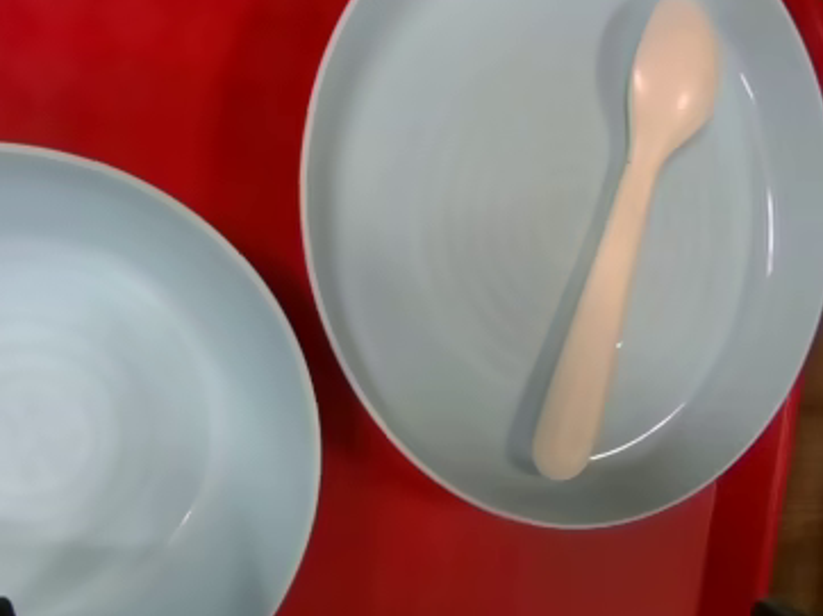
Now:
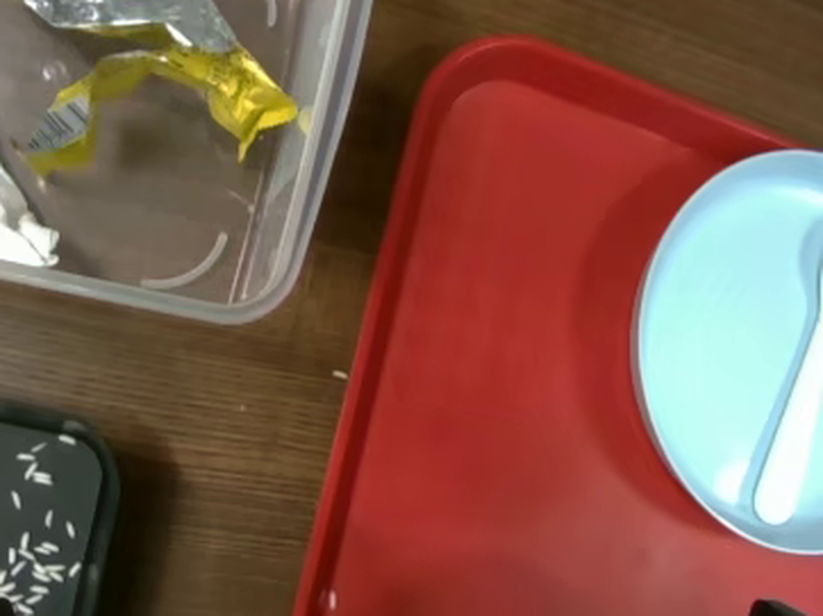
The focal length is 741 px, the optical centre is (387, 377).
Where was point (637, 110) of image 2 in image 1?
out of view
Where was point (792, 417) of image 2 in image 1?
[587, 315]
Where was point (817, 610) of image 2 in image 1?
[632, 582]
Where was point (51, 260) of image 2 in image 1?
out of view
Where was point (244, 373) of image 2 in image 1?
out of view
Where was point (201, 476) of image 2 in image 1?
out of view
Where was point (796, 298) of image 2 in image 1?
[592, 127]
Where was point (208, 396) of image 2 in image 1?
out of view
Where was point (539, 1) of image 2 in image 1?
out of view
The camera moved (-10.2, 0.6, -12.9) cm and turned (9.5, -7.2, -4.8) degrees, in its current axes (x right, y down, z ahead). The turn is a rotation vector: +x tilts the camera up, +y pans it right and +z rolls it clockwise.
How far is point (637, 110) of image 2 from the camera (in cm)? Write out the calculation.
Same point in image 1: out of view, so can't triangulate
Estimated depth ≈ 33.4 cm
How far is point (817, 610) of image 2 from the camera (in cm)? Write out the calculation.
Same point in image 1: (632, 582)
Lens distortion: small
Without the rotation = (632, 582) rotated by (-9.5, 7.2, 4.8) degrees = (735, 764)
Disparity in y = 764 − 610 = 154 px
Pixels from centre = 764 − 377 = 387 px
Depth = (focal length × move down − pixels from centre × move ahead) / disparity = (741 × 0.6 − 387 × (-12.9)) / 154 = (444.6 − (-4992.3)) / 154 = 5436.9 / 154 = 35.3 cm
